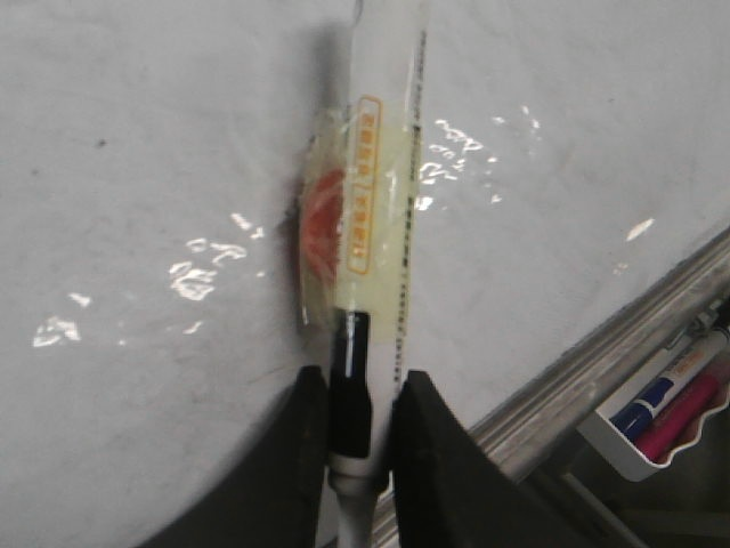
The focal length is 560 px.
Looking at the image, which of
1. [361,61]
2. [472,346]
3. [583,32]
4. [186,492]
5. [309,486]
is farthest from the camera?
[583,32]

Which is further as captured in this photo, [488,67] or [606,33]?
[606,33]

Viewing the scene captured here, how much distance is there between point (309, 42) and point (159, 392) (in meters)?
0.086

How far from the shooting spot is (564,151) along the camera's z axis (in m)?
0.187

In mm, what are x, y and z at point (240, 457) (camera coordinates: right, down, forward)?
(-27, 45, 123)

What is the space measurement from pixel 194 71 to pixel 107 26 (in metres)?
0.018

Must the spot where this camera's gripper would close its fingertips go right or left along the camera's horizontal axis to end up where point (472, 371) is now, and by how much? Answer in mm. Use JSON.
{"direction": "right", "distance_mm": 31}

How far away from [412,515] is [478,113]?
116 millimetres

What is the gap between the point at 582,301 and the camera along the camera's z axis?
18.8 centimetres

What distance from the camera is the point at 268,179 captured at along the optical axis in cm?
12.9

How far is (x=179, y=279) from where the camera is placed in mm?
117

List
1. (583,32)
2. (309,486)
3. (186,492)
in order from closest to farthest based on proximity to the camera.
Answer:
1. (309,486)
2. (186,492)
3. (583,32)

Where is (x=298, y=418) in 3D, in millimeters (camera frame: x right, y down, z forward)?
(-11, 27, 90)

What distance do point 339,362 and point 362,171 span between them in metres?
0.033

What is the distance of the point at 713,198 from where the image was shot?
0.240 metres

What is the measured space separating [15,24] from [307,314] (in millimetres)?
76

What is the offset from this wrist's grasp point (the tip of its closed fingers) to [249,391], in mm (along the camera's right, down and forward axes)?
(-25, -2, 8)

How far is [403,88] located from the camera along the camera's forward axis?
95mm

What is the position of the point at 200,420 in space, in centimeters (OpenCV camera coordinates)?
(-3.5, 3.5, 11.9)

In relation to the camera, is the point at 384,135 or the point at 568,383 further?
the point at 568,383

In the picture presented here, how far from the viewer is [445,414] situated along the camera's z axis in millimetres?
94

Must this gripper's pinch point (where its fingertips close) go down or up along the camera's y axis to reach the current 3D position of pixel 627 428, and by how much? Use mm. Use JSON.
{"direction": "down", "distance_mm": 77}

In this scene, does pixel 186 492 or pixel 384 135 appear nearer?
pixel 384 135

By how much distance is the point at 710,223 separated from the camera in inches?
9.29

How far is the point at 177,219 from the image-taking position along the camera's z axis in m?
0.118

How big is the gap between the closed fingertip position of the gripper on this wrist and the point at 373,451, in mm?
19

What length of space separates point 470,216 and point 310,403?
0.283 ft
